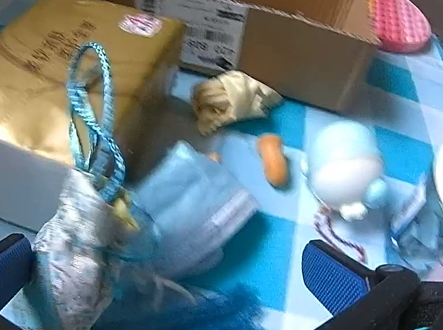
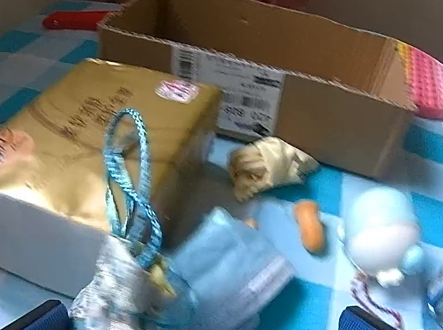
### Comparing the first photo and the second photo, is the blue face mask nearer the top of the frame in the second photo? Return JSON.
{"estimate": "no"}

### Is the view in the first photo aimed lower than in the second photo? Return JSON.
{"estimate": "yes"}

